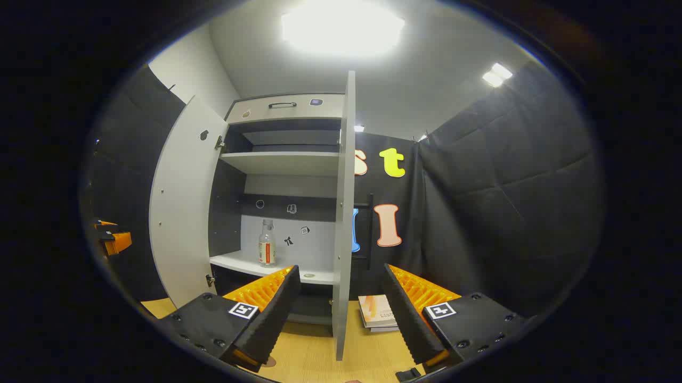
Pixel (422, 150) closer than pixel (277, 101)? Write 1 for yes and 0 for no.
Answer:
0
How far is pixel (359, 216) from me, looking through this camera?
Answer:
approximately 102.7 cm
How far is it from pixel (446, 168) over to pixel (279, 78)?
Answer:
approximately 231.3 cm
Report the depth value at pixel (279, 78).
Answer:
approximately 165.0 cm
Give me the depth of pixel (433, 165).
Answer:
approximately 107.7 cm
Depth to pixel (356, 264), please.
Answer:
approximately 94.4 cm
How far off is pixel (359, 216) from pixel (277, 101)?
Answer:
approximately 85.6 cm
How far does pixel (446, 168) lie from the point of view of this shot?
Answer:
approximately 95.1 cm
